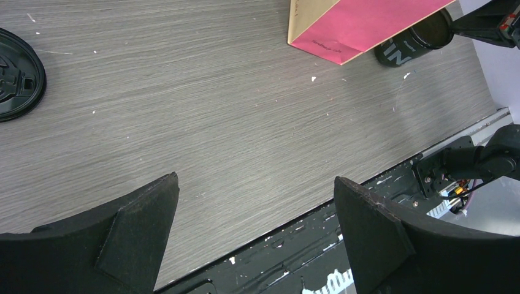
Input: By how much, and which way, is the lid at (22, 71) off to the side of the gripper? Give it in centimeters. Return JSON. Positive means left.
Output: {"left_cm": 23.9}
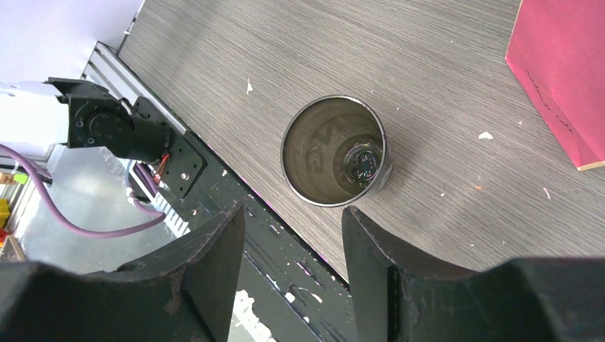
Input: By how much, and which way, is the pink bag at (555, 53) off to the side of the gripper? Give it in centimeters. Return JSON. Use signs: + is left.
Output: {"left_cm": -15.3}
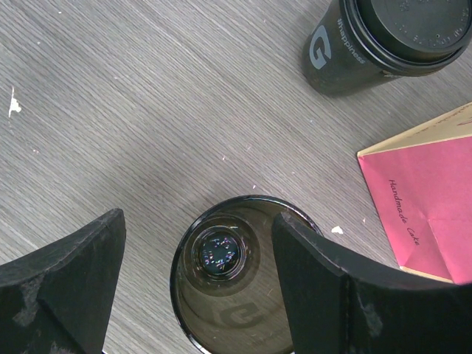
Input: By how much, and which way, is the round black plastic lid at (420, 27) off to the side of the gripper? Give it in centimeters. Return JSON. Use signs: + is left.
Output: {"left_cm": -12.9}
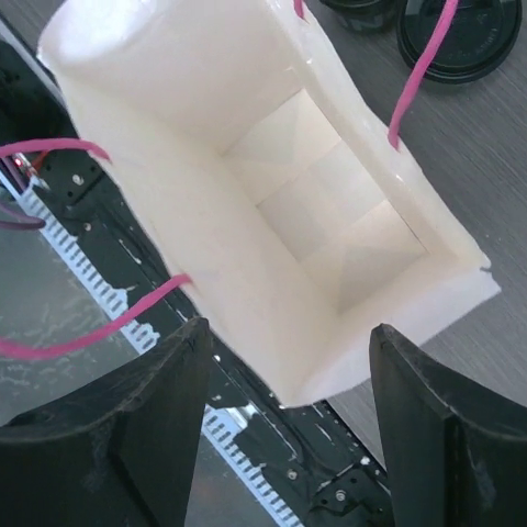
Input: By how much, and which way, is the bag at (315, 238) off to the side of the gripper? Give it in centimeters. Return JSON. Positive means left.
Output: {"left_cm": -2.1}
